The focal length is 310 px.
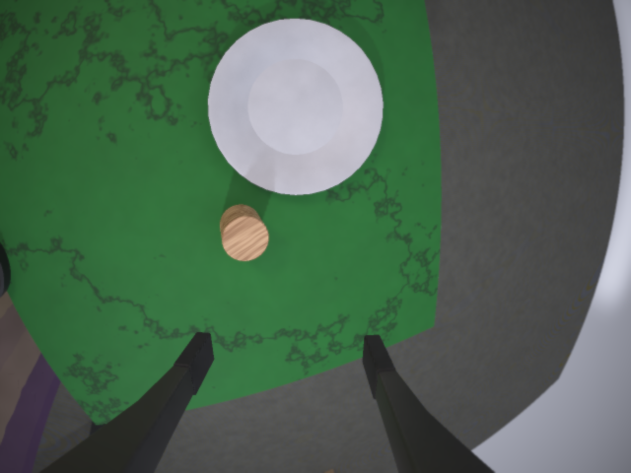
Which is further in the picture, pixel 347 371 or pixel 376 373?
pixel 347 371

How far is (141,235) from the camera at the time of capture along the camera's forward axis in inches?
10.69

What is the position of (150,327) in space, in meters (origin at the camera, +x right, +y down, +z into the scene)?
(-0.187, 0.103, 0.304)

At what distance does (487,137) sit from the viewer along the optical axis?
1.503m

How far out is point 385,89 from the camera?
307 mm

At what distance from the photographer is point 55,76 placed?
18.9cm

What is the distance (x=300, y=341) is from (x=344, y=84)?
1.008ft

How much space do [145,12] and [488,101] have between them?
1758 mm

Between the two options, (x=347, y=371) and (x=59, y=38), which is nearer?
(x=59, y=38)

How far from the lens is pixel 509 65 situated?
1.402 meters

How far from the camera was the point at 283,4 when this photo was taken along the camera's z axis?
0.792 feet

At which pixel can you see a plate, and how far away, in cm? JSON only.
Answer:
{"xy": [295, 106], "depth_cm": 27.9}

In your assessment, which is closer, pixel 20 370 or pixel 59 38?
pixel 59 38

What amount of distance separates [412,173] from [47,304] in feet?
1.509

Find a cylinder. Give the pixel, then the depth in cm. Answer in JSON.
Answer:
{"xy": [243, 233], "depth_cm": 26.1}

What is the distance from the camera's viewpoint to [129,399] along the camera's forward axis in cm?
32.3

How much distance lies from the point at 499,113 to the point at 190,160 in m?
1.822

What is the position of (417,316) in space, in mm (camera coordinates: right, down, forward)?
(155, 122, 440)

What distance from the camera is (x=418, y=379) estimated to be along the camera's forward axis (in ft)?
6.608
